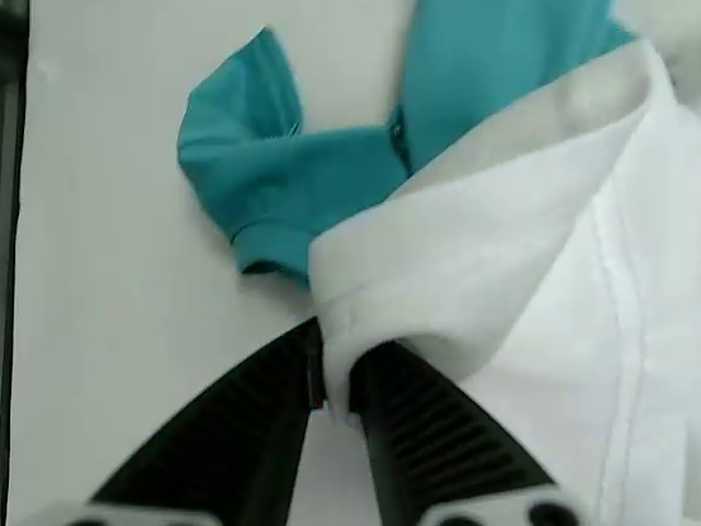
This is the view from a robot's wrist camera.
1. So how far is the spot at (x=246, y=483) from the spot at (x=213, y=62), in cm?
Straight line: 27.2 centimetres.
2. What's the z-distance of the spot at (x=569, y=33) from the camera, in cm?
About 21.8 centimetres from the camera.
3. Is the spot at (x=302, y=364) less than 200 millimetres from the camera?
yes
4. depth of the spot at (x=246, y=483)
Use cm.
8.5 centimetres, roughly.
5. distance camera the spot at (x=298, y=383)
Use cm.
Somewhere near 11.3 centimetres.
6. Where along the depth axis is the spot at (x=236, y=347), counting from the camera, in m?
Estimated at 0.290 metres.
